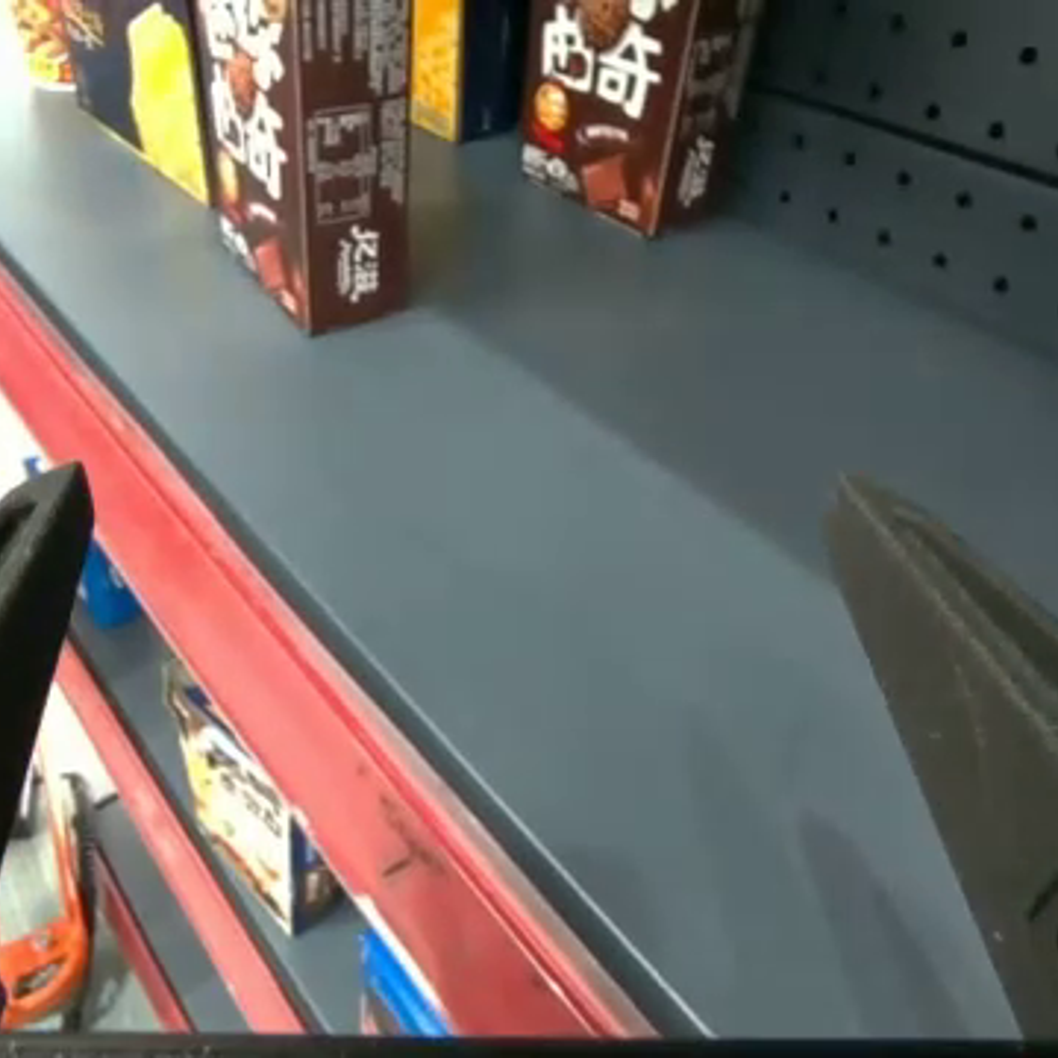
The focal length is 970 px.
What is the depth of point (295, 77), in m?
0.306
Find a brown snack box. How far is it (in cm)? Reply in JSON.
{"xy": [639, 60], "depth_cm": 39.0}
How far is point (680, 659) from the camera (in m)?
0.261
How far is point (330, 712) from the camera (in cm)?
26.0
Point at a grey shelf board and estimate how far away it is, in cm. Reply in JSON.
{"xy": [521, 471], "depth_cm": 31.6}
